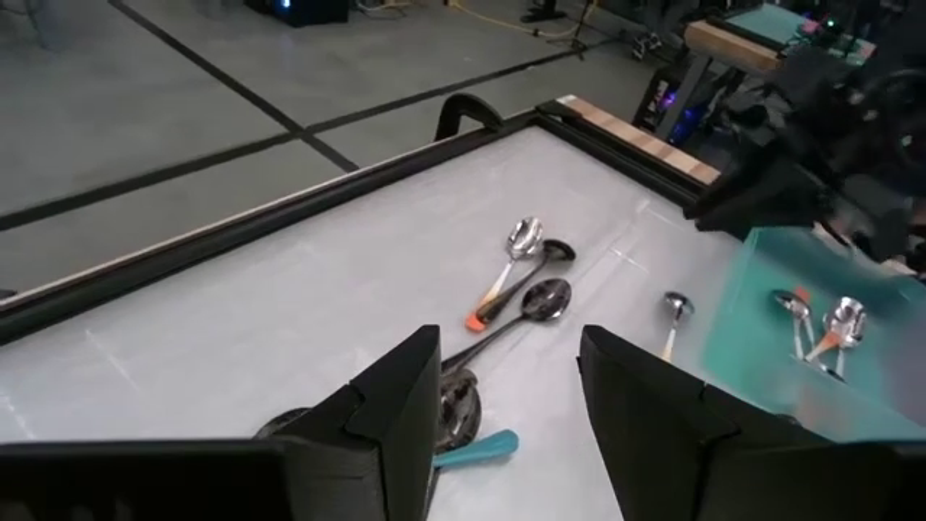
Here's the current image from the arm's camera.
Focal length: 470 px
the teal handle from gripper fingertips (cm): 24.3
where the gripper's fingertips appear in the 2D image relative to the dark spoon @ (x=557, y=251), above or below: below
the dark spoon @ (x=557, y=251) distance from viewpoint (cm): 51.2
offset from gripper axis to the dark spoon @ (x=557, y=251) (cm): right 8.6 / down 10.5
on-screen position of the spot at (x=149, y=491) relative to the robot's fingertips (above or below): below
